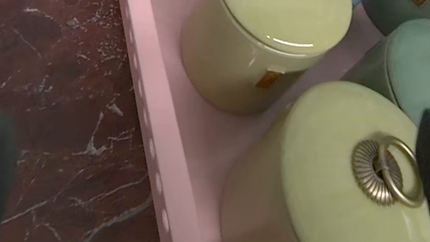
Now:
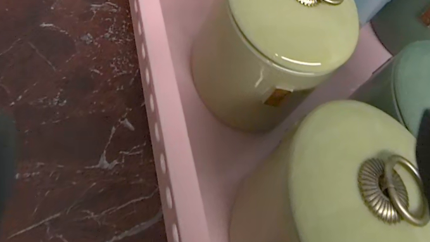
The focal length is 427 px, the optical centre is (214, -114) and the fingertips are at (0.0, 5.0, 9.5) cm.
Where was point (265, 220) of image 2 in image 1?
[257, 203]
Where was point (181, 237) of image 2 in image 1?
[170, 223]
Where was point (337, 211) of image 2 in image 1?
[331, 193]
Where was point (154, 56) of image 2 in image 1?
[142, 41]
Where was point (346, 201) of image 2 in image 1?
[339, 183]
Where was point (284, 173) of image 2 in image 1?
[276, 155]
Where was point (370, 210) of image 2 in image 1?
[364, 192]
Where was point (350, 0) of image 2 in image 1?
out of view
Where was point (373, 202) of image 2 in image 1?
[367, 184]
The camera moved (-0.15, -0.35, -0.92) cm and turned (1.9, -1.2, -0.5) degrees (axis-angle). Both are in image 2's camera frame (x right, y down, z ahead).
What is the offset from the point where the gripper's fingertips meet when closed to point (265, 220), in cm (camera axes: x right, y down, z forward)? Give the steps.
Match in image 1: (257, 203)
Lens distortion: small
Corrected for the turn = (257, 203) rotated by (-1.9, 1.2, 0.5) degrees = (264, 227)
Disparity in y = 227 - 220 = 7 px, too small to triangulate
Depth by eye: about 19.4 cm
Right of the camera: about 2.3 cm
Down from the camera: about 14.2 cm
From the fingertips = (right, down, depth) - fingertips = (2.3, 14.2, 19.4) - (0.0, 5.0, 9.5) = (2.3, 9.2, 9.9) cm
Is that point where the fingertips would close? no
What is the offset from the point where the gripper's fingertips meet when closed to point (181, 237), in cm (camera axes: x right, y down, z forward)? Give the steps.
Match in image 1: (170, 223)
Lens distortion: small
Corrected for the turn = (170, 223) rotated by (-1.9, 1.2, 0.5) degrees = (175, 246)
Disparity in y = 246 - 237 = 9 px, too small to triangulate
Depth by eye: about 15.9 cm
Right of the camera: about -1.3 cm
Down from the camera: about 12.3 cm
From the fingertips = (right, down, depth) - fingertips = (-1.3, 12.3, 15.9) - (0.0, 5.0, 9.5) = (-1.3, 7.3, 6.4) cm
Is that point where the fingertips would close? no
